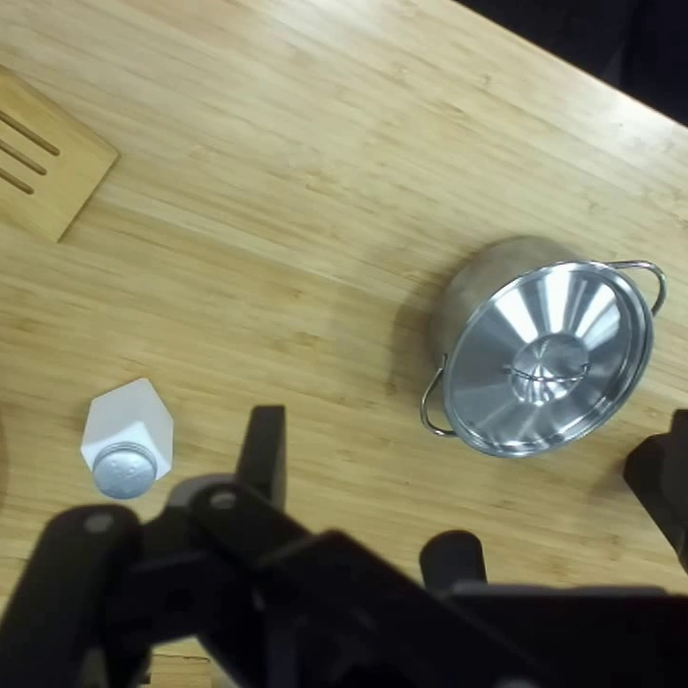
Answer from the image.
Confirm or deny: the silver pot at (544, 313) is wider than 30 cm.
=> No
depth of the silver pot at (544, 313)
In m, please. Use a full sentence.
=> Measured from the camera, the silver pot at (544, 313) is 0.366 m away.
